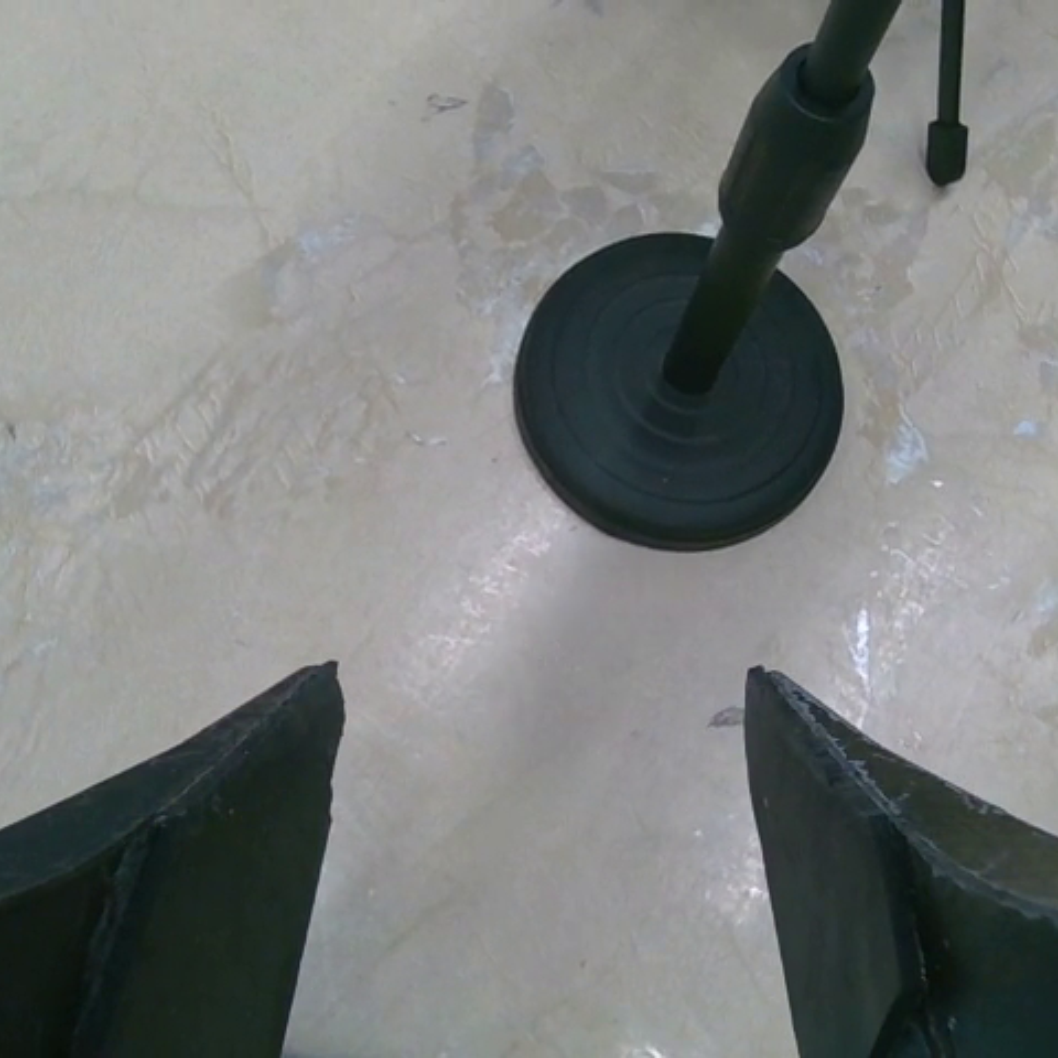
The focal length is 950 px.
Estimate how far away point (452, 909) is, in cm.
27.6
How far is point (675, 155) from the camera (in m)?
0.35
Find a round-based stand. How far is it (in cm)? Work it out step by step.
Location: (677, 468)
Endpoints: (530, 326), (825, 465)
Size in pixels = √((825 − 530)² + (465 − 326)²) = 326 px
Real size ≈ 10.8 cm
Distance = focal length × real size ÷ size in pixels = 950 × 10.8 ÷ 326 = 31.5 cm
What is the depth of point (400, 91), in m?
0.34
